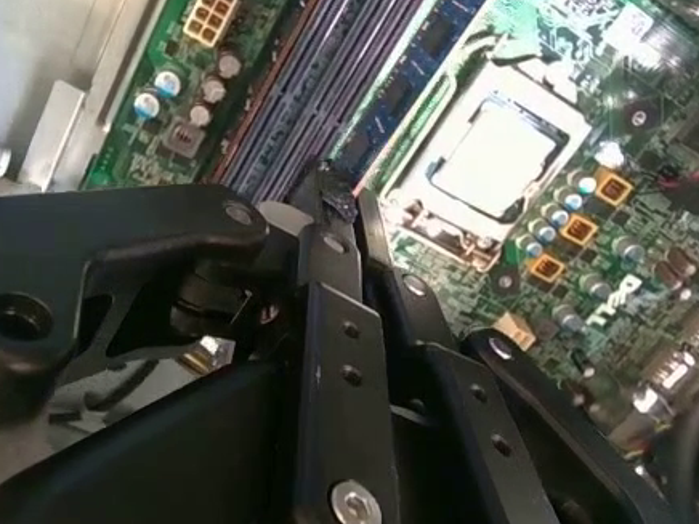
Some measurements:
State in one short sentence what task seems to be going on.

A gripper seems to be working on the memory sticks of a computer motherboard.

depth of the processor at (499, 159)
(Unit: centimetres)

22.0 centimeters

Which is the closer of the two, the point at (574, 148) or the point at (292, 444)?

the point at (292, 444)

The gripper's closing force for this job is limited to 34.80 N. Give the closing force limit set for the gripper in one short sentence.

The gripper's closing force is limited to 34.80 N.

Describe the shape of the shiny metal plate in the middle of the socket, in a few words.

Roughly square, with flat sides

how far is it the processor at (499, 159) to the point at (574, 148)
(Unit: centimetres)

2.6 centimeters

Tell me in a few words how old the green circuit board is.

Can't tell its age from a photo

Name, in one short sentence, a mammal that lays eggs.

The echidna is a mammal that lays eggs.

